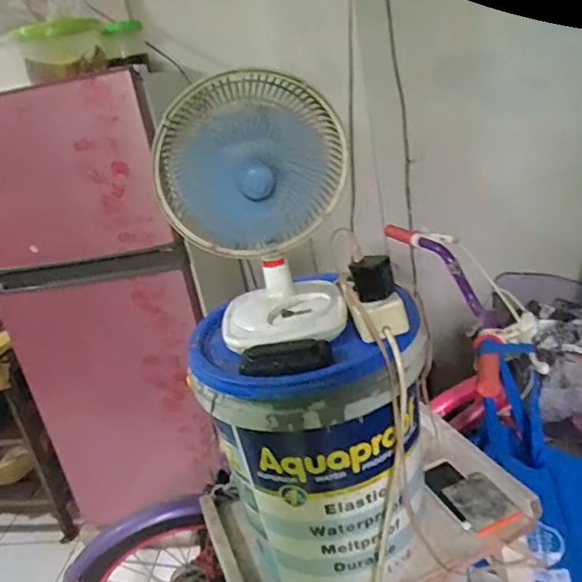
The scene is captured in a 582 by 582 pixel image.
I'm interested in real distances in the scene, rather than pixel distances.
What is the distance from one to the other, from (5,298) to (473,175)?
152.2 cm

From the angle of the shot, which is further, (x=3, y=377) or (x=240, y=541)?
(x=3, y=377)

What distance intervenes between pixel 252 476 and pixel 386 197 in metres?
1.33

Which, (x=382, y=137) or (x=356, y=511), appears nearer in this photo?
(x=356, y=511)

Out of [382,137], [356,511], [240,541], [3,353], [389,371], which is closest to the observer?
[389,371]

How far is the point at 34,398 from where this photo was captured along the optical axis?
177.2 centimetres

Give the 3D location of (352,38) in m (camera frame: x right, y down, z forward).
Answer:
(0.178, -0.724, 1.591)

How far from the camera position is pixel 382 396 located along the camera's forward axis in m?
0.63

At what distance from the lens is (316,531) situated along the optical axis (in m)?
0.71

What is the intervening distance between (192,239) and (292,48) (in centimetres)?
130.1

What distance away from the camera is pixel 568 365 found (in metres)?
1.01

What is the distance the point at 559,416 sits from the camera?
1058 millimetres

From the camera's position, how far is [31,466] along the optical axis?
187.9 centimetres

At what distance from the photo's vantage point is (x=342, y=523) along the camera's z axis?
2.320ft

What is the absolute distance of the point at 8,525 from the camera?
2066 mm

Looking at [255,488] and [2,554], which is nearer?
[255,488]

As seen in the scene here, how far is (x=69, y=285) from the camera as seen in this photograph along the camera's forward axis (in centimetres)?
163.9

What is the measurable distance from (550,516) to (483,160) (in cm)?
128.5

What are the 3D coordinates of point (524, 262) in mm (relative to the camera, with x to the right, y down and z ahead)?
(823, -102, 1957)

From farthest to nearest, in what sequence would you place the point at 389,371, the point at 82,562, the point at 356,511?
1. the point at 82,562
2. the point at 356,511
3. the point at 389,371

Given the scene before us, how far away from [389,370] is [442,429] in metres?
0.47

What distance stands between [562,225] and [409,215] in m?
0.53

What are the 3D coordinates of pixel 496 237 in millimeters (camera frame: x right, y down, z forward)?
(721, -188, 1953)
